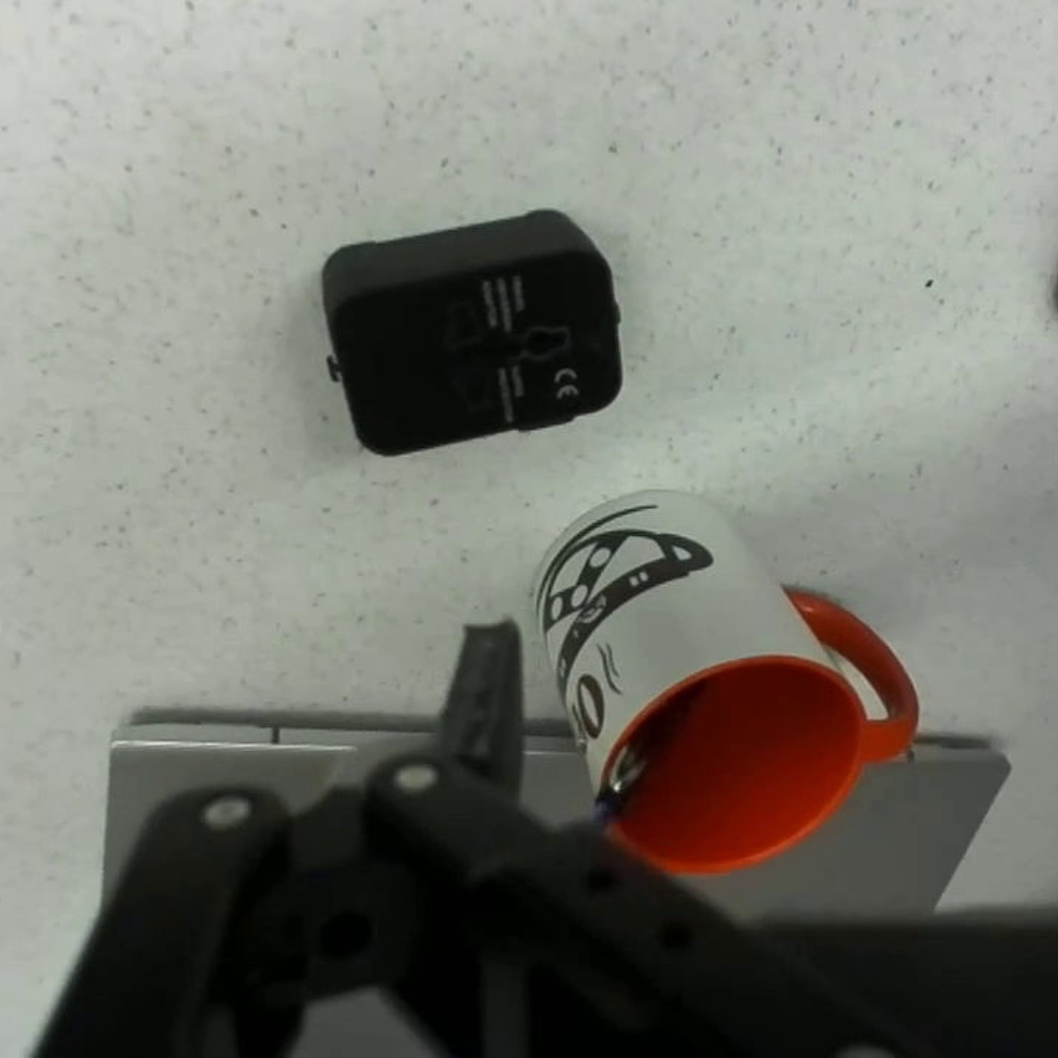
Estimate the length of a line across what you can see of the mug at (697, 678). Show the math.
Physical size ≈ 12.3 cm
Edge pixels: (568, 529), (821, 820)
Size in the image = √((821 − 568)² + (820 − 529)²) = 386 px
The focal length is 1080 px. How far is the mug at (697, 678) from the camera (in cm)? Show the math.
Distance = focal length × physical size / size in the image = 1080 × 12.3 / 386 = 34.4 cm
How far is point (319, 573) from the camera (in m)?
0.354
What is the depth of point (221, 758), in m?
0.358
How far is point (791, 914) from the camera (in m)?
0.478
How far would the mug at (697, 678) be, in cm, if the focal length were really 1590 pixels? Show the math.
Distance = focal length × physical size / size in the image = 1590 × 12.3 / 386 = 50.7 cm
